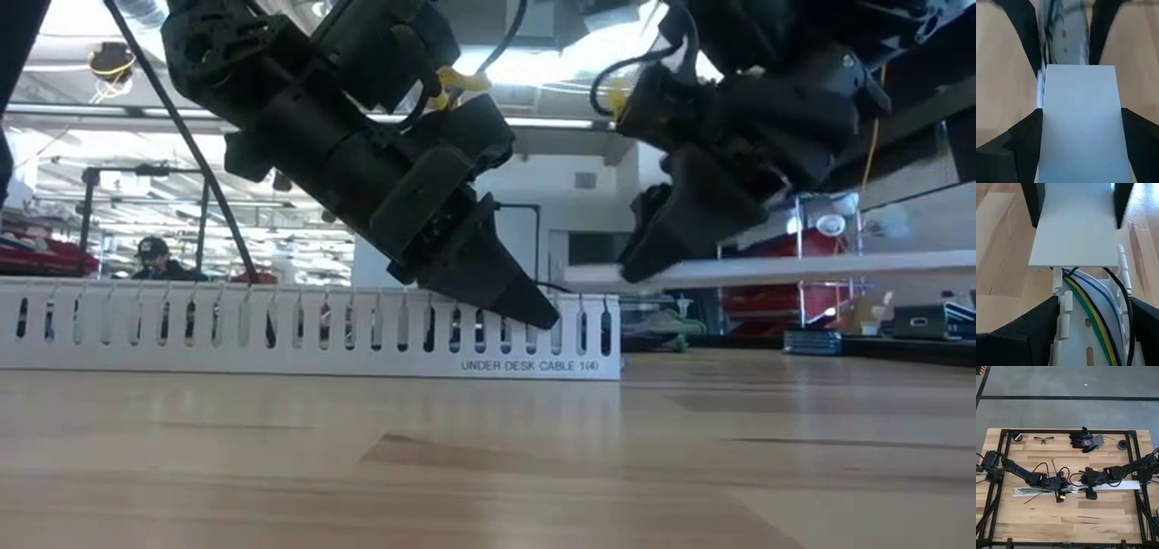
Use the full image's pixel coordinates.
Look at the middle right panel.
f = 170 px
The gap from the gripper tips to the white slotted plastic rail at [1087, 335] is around 28 millimetres.
